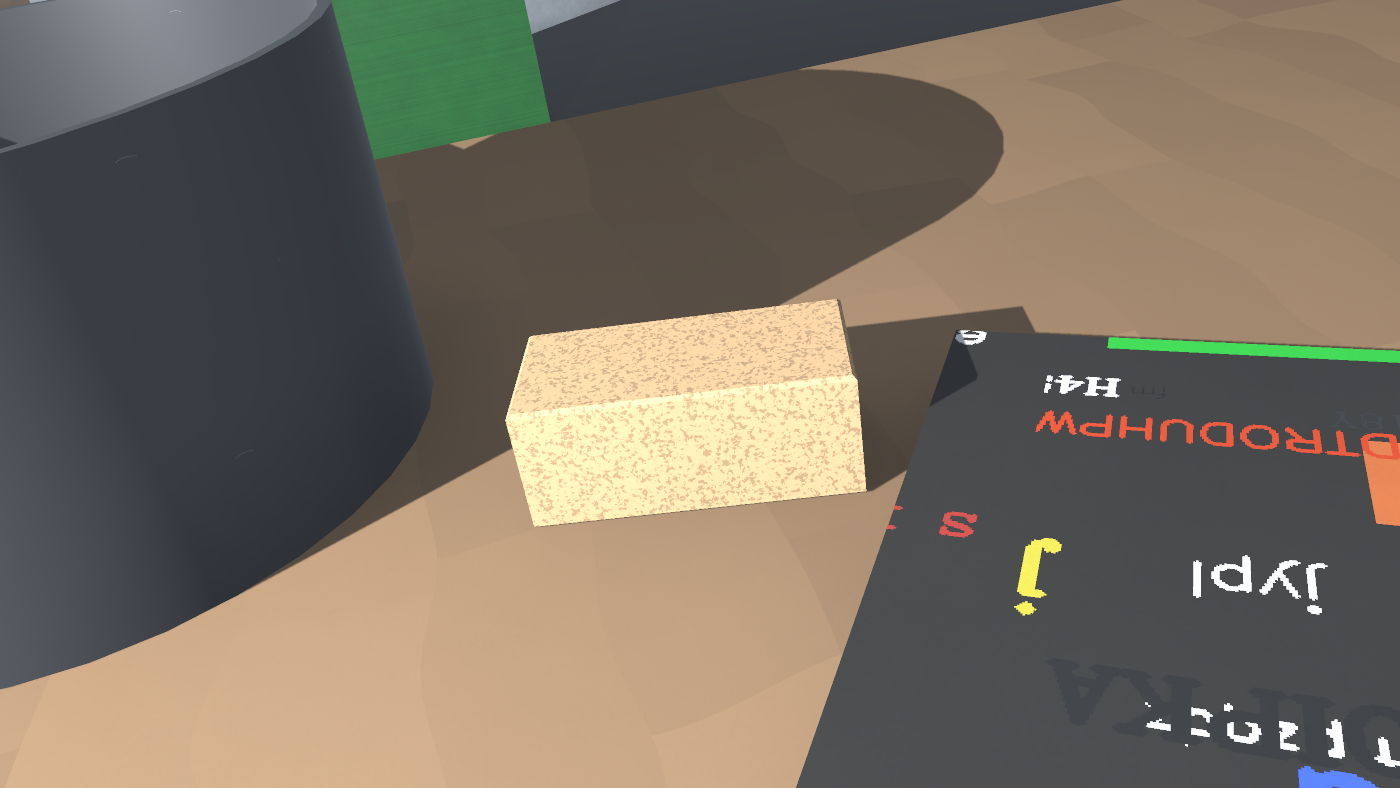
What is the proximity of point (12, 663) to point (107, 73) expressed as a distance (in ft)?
0.581

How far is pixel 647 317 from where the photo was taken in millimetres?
310

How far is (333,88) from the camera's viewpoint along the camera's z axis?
238 millimetres

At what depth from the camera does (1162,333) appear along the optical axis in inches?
10.46

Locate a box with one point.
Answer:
[688, 414]

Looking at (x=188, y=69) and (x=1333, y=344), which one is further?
(x=188, y=69)

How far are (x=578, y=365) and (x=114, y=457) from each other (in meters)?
0.087

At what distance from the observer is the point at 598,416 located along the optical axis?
8.68 inches

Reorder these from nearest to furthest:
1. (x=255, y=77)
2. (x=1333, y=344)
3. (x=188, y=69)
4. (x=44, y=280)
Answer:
(x=44, y=280), (x=255, y=77), (x=1333, y=344), (x=188, y=69)

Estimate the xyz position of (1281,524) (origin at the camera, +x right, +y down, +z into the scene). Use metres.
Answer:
(0.095, 0.021, 0.188)

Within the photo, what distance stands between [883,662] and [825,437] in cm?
5.8

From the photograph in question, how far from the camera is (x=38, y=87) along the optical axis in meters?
0.316

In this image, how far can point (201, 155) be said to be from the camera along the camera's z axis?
0.202m

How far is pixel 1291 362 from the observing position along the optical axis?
0.745 ft

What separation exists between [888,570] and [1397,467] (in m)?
0.089

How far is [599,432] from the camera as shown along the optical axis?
0.222 meters

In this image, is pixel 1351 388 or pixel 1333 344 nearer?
pixel 1351 388

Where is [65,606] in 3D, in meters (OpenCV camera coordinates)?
(-0.117, 0.039, 0.212)
